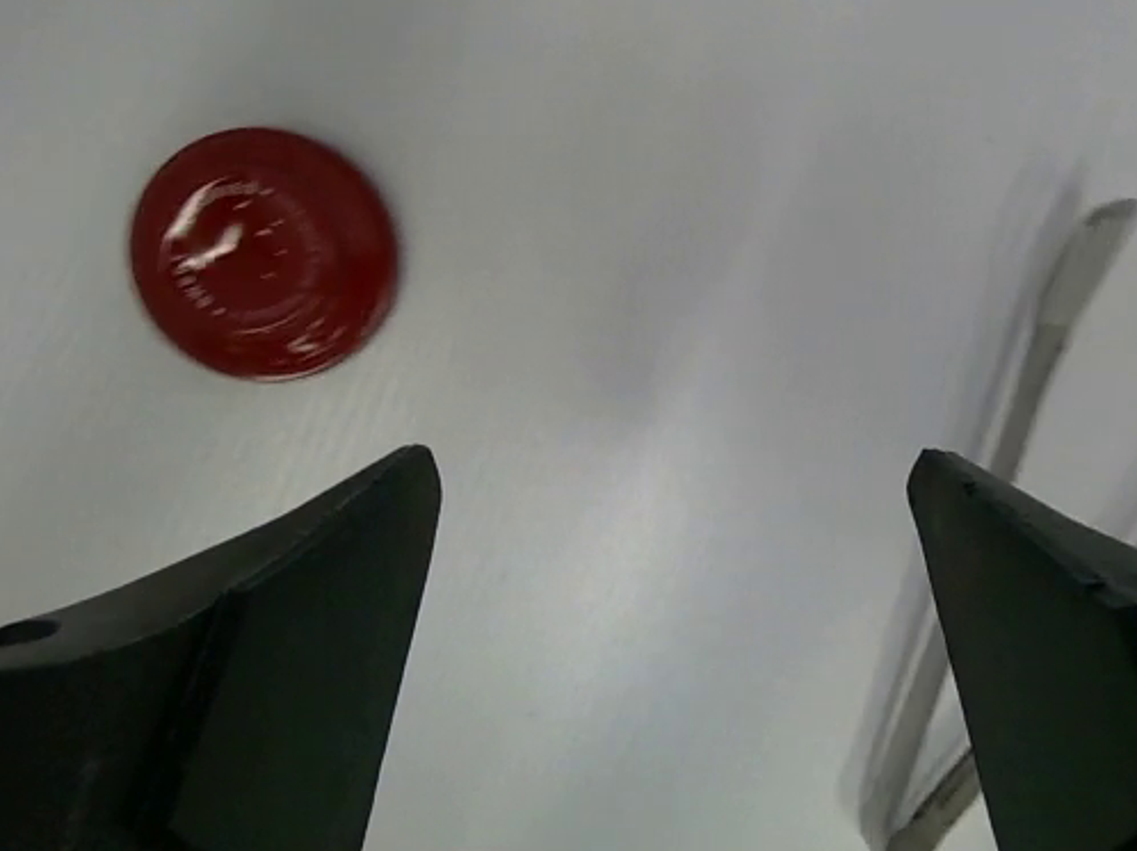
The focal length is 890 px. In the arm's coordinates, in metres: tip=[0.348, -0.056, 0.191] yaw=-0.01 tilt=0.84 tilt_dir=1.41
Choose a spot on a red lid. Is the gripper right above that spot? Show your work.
Red lid: at (261, 233)
Spot straight below the gripper: (602, 395)
Error right in the picture ≈ -0.112 m
Error up in the picture ≈ 0.053 m
Picture right, in the arm's axes = (cos(yaw), sin(yaw)) = (cos(-0.01), sin(-0.01)) = (1.000, -0.010)
Picture up, in the arm's axes = (-sin(yaw), cos(yaw)) = (0.010, 1.000)
Move = error right × picture right + error up × picture up = -0.112 × (1.000, -0.010) + 0.053 × (0.010, 1.000) = (-0.111, 0.054) m
Target = tip + move = (0.348, -0.056) + (-0.111, 0.054) = (0.237, -0.002) m
Length of the move = √((-0.111)² + 0.054²) = 0.123 m
Lined up (within 0.02 m)? 0.123 ≥ 0.02, so no
